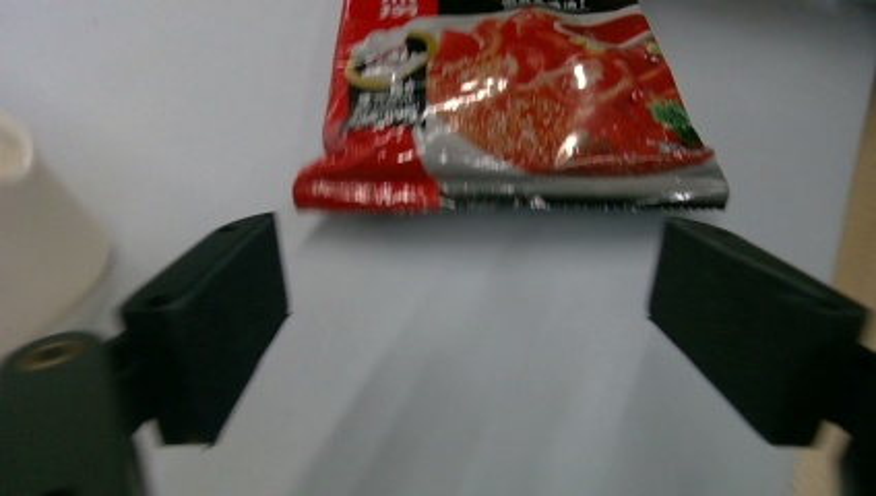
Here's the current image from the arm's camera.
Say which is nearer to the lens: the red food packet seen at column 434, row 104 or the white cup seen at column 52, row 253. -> The white cup is nearer the lens.
